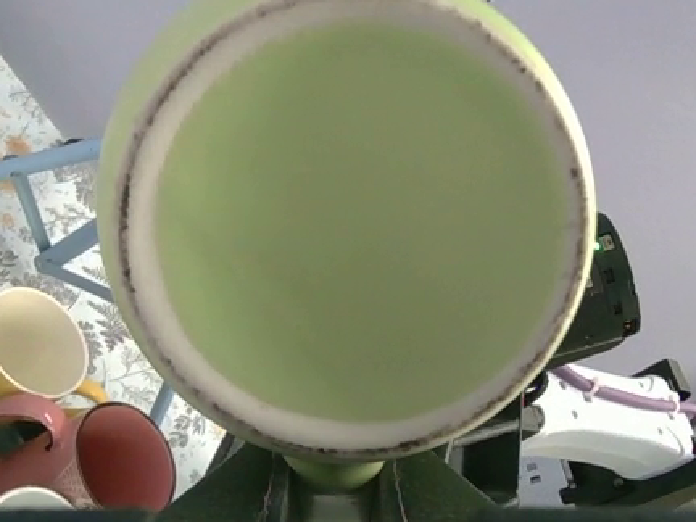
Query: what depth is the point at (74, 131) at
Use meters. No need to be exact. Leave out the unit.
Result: 0.81
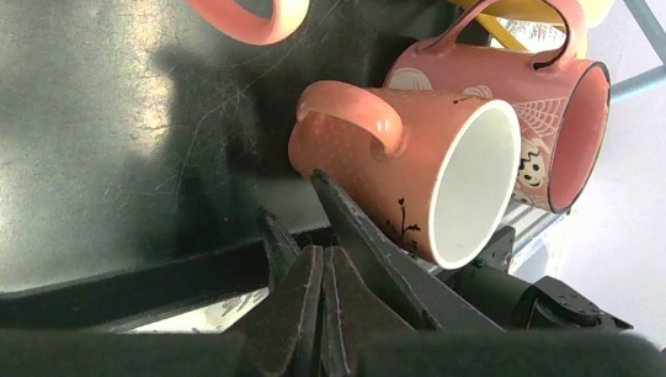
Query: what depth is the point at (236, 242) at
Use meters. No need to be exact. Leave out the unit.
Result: 0.29
